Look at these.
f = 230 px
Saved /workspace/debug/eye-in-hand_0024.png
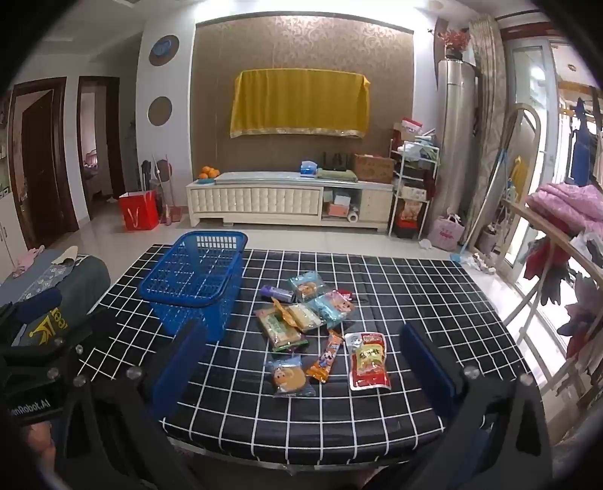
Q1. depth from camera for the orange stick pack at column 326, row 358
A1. 37.7 centimeters

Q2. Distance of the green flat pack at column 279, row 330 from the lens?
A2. 42.6 centimeters

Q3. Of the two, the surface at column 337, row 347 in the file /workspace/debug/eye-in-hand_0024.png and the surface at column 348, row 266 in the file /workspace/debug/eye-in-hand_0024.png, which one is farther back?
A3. The surface at column 348, row 266 in the file /workspace/debug/eye-in-hand_0024.png

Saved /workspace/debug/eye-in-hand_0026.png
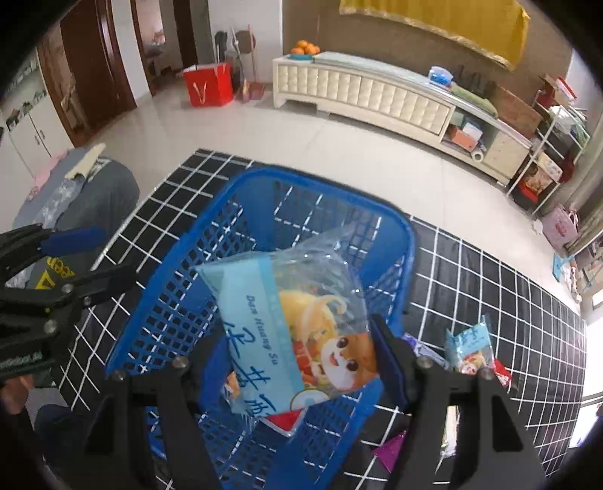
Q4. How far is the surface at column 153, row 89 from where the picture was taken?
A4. 180.6 centimeters

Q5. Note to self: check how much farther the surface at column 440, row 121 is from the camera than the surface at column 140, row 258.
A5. 70.2 centimeters

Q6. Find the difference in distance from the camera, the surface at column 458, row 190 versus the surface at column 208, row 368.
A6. 95.2 centimeters

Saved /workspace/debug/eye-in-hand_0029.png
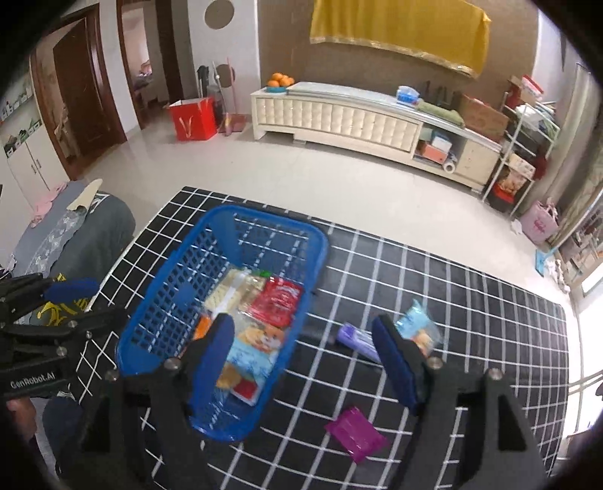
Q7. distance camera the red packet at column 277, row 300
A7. 34.0 centimeters

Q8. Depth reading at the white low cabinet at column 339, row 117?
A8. 124.6 centimeters

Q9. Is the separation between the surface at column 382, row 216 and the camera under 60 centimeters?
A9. No

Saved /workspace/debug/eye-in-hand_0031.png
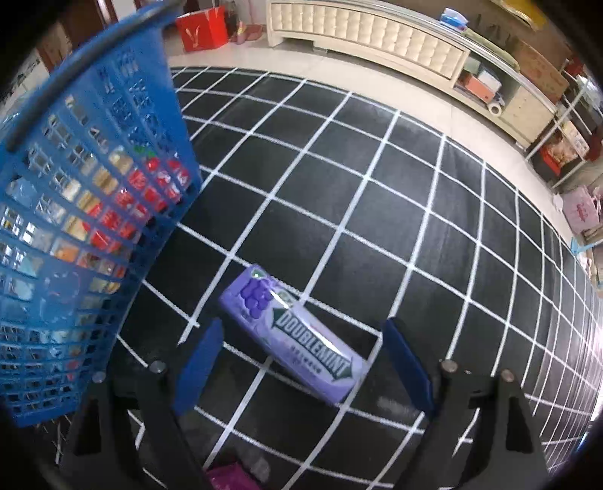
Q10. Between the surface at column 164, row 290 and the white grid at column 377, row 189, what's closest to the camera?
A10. The surface at column 164, row 290

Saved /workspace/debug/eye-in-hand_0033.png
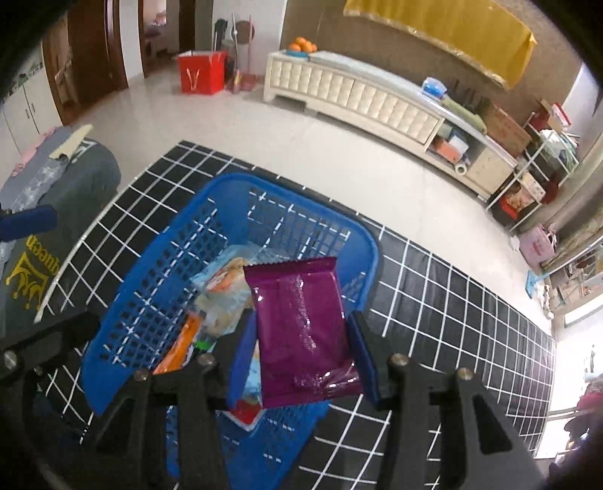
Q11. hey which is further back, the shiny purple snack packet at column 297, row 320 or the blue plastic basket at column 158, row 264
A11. The blue plastic basket

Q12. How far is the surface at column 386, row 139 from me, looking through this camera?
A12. 125.3 centimeters

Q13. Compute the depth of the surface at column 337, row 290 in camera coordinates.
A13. 12.0 centimeters

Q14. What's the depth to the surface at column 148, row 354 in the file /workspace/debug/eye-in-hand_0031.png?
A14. 11.3 centimeters

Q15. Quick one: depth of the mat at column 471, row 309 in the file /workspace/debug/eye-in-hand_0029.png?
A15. 33.9 centimeters

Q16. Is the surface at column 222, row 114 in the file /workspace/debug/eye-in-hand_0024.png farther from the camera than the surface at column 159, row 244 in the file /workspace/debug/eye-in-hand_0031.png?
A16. Yes

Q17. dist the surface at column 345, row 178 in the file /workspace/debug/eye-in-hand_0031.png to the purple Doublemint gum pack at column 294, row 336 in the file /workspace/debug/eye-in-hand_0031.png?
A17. 10.8 centimeters

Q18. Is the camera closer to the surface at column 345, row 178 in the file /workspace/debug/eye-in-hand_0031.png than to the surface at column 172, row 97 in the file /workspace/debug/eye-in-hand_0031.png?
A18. No

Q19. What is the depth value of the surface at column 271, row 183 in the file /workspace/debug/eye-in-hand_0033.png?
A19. 20.8 centimeters

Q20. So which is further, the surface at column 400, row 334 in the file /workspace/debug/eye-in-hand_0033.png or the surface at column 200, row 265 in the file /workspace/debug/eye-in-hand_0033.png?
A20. The surface at column 400, row 334 in the file /workspace/debug/eye-in-hand_0033.png

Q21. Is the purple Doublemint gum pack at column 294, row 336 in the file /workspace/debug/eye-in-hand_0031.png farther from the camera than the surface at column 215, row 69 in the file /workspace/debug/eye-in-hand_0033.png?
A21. No

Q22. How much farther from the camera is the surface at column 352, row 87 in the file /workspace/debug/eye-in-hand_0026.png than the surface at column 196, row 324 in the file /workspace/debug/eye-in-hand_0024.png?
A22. 97.0 centimeters

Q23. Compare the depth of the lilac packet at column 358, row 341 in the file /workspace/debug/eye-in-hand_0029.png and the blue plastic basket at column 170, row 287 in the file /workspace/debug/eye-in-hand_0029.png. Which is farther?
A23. The lilac packet

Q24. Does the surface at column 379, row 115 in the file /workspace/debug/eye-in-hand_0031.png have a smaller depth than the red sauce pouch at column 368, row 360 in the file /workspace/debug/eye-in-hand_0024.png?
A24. Yes

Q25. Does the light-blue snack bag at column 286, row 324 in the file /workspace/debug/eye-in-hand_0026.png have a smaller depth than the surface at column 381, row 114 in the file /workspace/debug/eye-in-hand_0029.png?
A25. Yes

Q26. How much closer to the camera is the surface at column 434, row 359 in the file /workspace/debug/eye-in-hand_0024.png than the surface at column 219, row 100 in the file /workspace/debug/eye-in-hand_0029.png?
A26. 145.6 centimeters

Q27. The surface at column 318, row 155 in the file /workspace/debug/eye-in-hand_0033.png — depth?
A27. 111.1 centimeters

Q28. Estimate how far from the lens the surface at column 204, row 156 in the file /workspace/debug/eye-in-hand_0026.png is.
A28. 41.5 centimeters

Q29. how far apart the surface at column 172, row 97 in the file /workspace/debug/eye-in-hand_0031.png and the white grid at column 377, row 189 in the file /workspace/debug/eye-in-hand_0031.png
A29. 13.8 centimeters

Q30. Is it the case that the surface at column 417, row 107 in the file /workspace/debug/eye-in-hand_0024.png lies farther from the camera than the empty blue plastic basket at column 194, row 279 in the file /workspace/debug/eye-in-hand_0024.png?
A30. Yes

